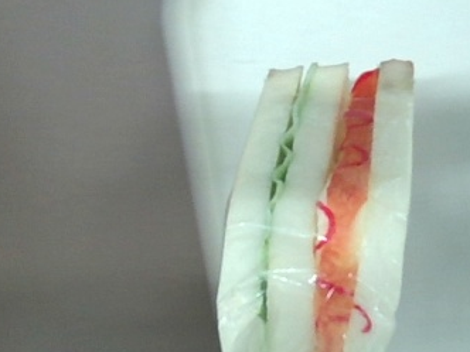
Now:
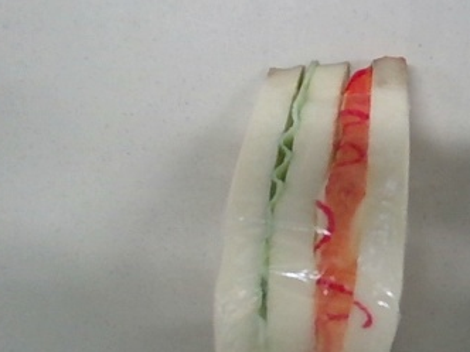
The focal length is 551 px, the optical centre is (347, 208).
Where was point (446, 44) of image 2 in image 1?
out of view
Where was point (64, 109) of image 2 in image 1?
hidden
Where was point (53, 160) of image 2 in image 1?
hidden
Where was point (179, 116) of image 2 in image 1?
[442, 103]
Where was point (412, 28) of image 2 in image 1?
out of view
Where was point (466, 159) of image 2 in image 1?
out of view
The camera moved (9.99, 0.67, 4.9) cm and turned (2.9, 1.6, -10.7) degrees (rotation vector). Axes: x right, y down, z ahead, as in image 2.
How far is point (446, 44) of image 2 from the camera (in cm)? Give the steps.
Same point in image 1: out of view, so can't triangulate
Estimated depth ~ 18.3 cm
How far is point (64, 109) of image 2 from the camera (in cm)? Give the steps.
Same point in image 1: hidden, so can't triangulate
Estimated depth ~ 19.3 cm
